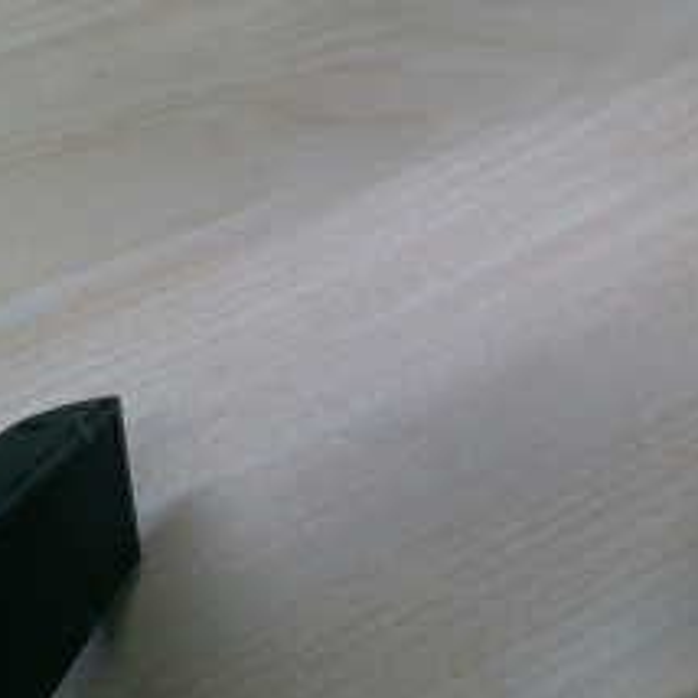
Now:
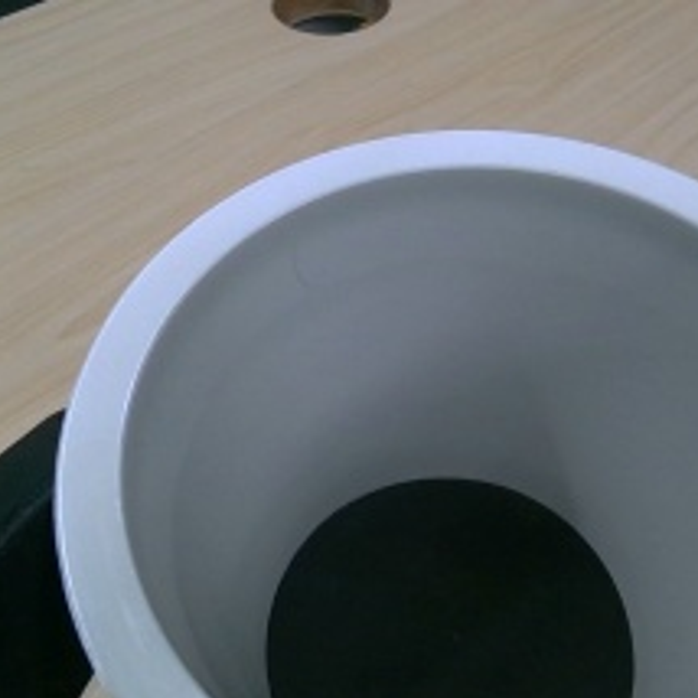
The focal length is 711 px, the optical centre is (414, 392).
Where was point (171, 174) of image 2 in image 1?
out of view
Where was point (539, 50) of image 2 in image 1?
out of view
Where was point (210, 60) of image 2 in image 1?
out of view
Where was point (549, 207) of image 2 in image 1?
out of view
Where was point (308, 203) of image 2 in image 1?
out of view
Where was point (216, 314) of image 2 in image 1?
out of view
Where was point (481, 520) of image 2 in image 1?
out of view
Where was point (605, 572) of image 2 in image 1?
out of view
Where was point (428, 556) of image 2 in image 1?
out of view
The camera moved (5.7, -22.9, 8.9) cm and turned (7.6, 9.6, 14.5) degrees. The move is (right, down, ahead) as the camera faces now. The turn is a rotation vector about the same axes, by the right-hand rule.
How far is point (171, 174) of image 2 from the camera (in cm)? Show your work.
In image 1: out of view, so can't triangulate
Estimated depth ≈ 23.4 cm
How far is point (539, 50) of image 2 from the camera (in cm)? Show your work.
In image 1: out of view, so can't triangulate
Estimated depth ≈ 28.0 cm
